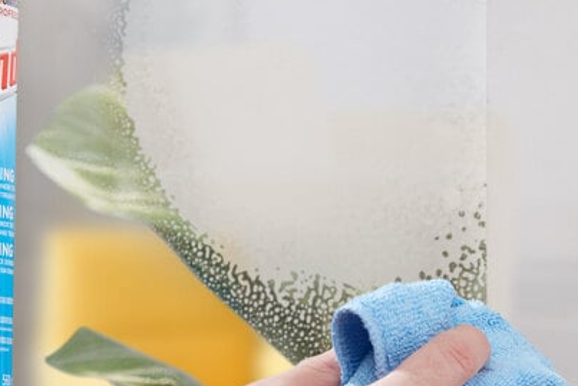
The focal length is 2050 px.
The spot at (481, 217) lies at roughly 108 cm from the camera.
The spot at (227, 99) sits 113 cm from the camera.
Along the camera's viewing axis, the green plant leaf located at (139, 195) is 114 cm out.
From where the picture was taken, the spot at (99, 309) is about 115 cm away.
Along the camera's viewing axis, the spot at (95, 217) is 115 cm out.
